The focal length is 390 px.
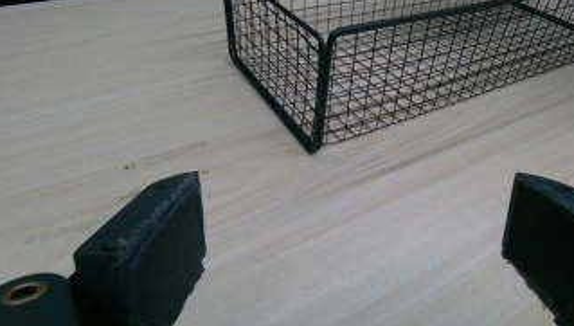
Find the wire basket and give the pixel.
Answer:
(321,89)

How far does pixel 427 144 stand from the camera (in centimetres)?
26.3

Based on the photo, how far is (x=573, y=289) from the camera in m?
0.073

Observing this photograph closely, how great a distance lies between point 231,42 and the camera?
348mm

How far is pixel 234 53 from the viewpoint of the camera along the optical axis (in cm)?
34.6

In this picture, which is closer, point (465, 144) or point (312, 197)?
point (312, 197)

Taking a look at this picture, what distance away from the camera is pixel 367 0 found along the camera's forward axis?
457 millimetres

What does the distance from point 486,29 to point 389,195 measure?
28.1 centimetres

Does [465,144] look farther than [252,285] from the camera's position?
Yes

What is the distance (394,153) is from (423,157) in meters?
0.019

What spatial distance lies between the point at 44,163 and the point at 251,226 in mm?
142

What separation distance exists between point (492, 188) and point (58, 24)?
16.72 inches

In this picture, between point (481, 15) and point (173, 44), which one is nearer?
point (173, 44)

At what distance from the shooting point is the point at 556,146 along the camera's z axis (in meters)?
0.258

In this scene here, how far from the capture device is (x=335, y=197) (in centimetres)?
22.9

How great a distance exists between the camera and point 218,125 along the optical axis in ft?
0.928

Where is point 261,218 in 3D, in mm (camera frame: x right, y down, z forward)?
(-13, 31, 219)

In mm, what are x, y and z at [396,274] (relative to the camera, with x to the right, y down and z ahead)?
(55, 56, 190)
